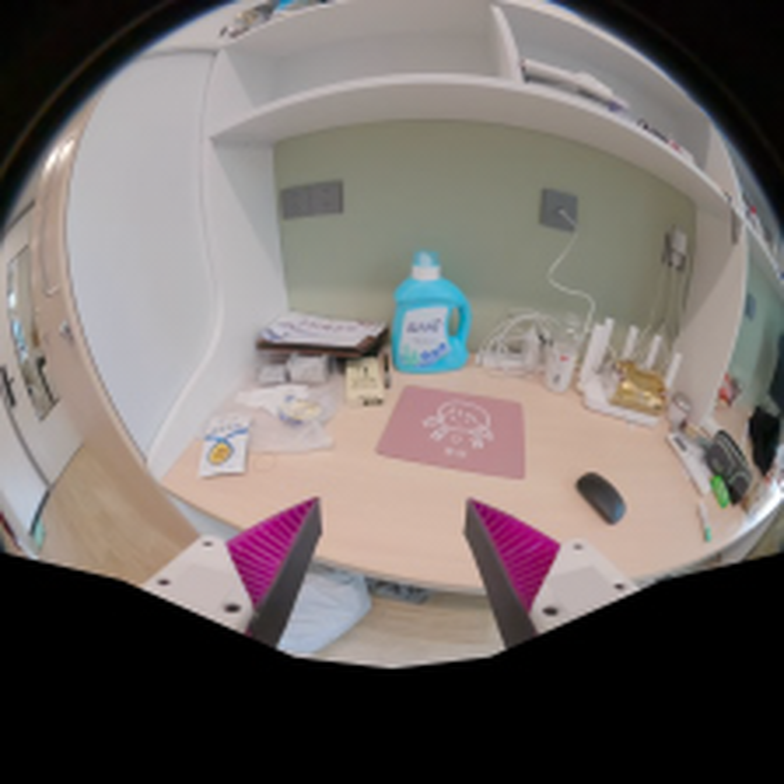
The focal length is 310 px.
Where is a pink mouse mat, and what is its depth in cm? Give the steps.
Position in the image: (453, 432)
Edge pixels: (390, 421), (521, 441)
Span in pixels = sqrt((521 - 390)^2 + (441 - 421)^2) = 133 px
Actual span: about 25.4 cm
Distance = focal length * actual span / span in pixels = 310 * 25.4 / 133 = 59.2 cm
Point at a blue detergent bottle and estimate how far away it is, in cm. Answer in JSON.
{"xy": [428, 320], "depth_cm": 64.2}
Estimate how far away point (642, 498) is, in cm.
38.4
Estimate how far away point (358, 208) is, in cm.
64.1
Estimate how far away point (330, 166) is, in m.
0.58
